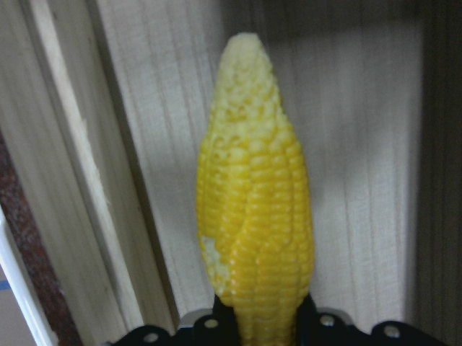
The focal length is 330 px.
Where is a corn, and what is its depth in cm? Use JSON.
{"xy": [257, 243], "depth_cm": 11.3}
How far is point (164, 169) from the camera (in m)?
0.17
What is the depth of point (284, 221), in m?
0.11
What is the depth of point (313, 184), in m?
0.18
